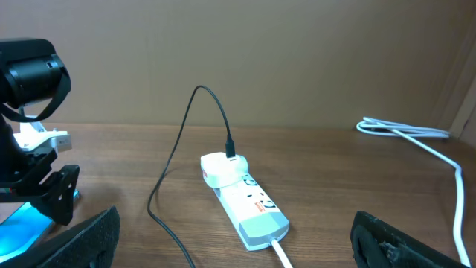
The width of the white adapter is 6.5 cm.
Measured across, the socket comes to 6.5 cm.
